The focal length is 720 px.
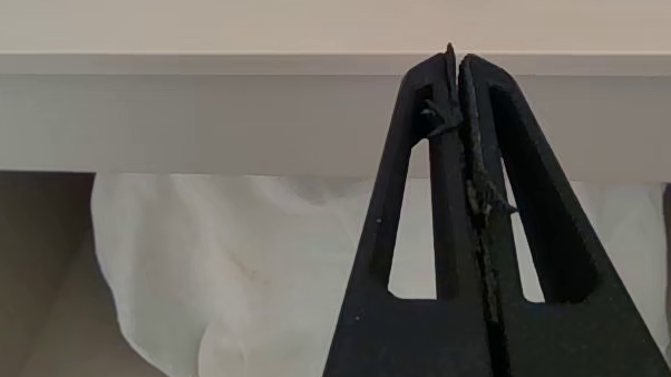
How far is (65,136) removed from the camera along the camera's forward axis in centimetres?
43.4

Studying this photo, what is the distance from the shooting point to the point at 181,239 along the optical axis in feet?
2.147

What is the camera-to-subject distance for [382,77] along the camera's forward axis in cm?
36.7

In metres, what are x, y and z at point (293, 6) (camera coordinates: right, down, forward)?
(-0.023, -0.099, 0.388)

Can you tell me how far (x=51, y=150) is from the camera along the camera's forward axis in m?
0.446

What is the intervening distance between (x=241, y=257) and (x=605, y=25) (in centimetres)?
41.2

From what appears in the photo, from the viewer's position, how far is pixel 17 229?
0.803 m

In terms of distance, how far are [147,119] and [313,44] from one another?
11.2 cm

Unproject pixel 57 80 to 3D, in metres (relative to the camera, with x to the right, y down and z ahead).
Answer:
(-0.150, -0.059, 0.398)

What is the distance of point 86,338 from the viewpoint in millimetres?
840

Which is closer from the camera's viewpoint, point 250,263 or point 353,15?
point 353,15

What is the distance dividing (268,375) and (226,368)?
4.3 cm

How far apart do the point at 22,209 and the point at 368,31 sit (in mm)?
580

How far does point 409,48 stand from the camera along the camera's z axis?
1.164ft

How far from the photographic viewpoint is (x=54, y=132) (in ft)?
1.422

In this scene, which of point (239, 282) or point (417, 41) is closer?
point (417, 41)

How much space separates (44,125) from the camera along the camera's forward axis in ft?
1.407

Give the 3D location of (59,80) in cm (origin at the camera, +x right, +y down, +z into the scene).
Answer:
(-14.9, -5.9, 39.8)

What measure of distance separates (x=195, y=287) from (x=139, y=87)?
34.5 centimetres

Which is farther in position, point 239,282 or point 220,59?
point 239,282

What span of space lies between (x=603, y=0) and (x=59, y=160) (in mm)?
332
